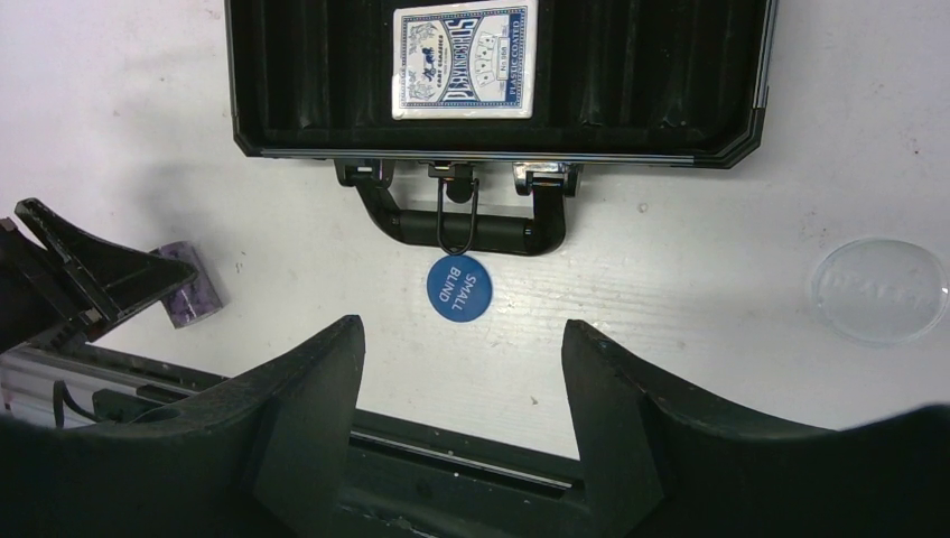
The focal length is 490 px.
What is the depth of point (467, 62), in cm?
28.7
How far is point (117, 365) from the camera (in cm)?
52.5
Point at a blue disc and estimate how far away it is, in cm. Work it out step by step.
Location: (459, 283)
Endpoints: (427, 289), (492, 289)
Apparent size = 492 - 427 = 65 px
Physical size ≈ 4.8 cm
Distance = focal length × physical size / apparent size = 490 × 4.8 / 65 = 36.2 cm
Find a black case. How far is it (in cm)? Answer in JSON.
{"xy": [651, 70], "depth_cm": 25.5}
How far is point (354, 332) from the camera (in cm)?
13.6
